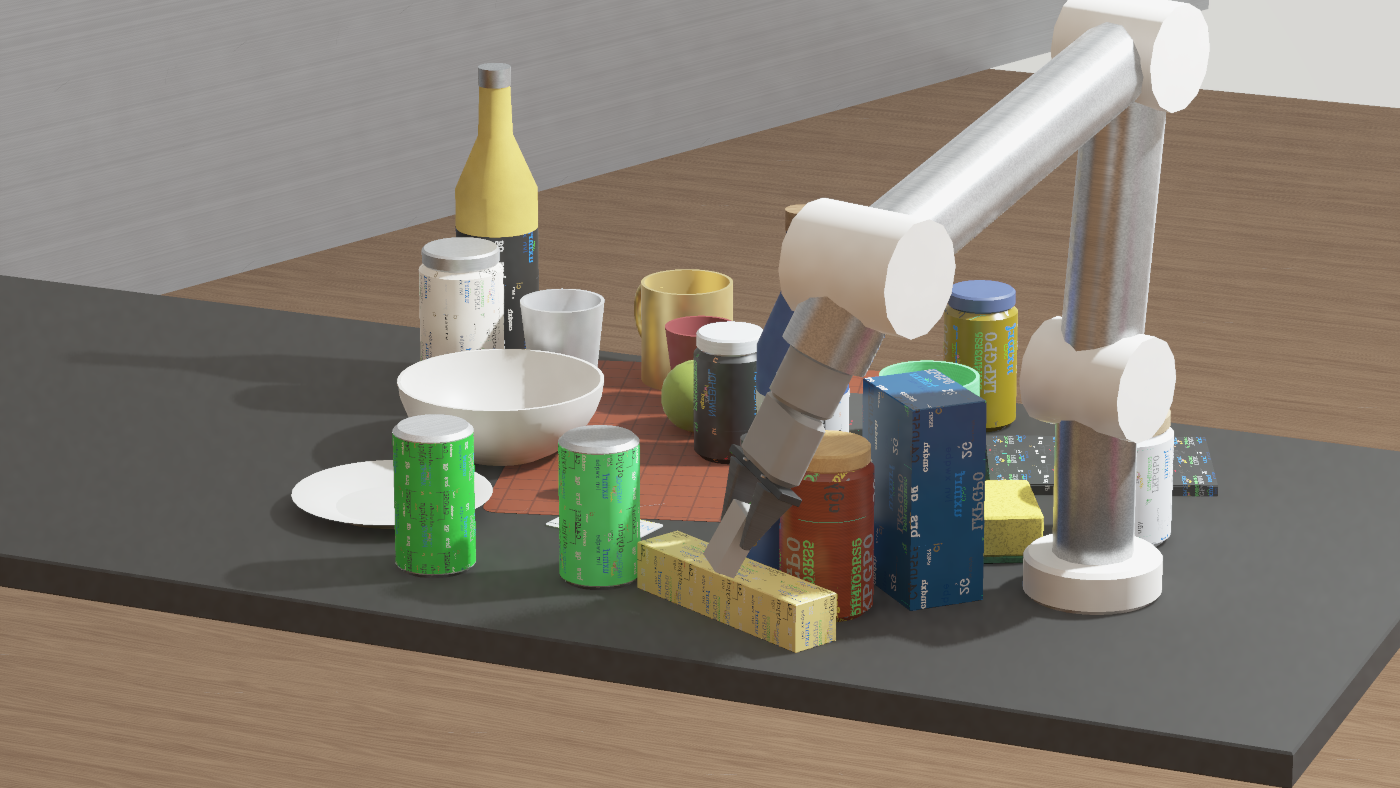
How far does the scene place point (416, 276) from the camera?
282.44 inches

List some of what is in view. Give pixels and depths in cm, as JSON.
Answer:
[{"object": "bowl", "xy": [506, 398], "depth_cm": 396.5}, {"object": "jar", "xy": [460, 297], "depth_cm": 396.4}]

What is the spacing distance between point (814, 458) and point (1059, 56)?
1.213 feet

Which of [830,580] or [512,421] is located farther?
[512,421]

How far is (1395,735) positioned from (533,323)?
1711mm

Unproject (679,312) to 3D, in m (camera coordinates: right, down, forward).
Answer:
(-0.019, -0.075, 4.045)

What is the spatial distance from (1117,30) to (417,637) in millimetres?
734

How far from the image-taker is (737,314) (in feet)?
22.853

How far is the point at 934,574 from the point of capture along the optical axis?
3518 mm

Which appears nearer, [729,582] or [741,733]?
[729,582]

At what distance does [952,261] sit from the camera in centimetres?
311.6

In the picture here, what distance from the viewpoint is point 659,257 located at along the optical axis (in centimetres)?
728.0

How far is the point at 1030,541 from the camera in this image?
142.56 inches

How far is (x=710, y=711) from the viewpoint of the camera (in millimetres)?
5359

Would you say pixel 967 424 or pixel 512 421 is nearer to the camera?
pixel 967 424

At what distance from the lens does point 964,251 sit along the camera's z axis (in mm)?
7312

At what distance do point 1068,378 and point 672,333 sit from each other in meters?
0.603

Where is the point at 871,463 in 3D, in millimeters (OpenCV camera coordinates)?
(136, 55, 3489)
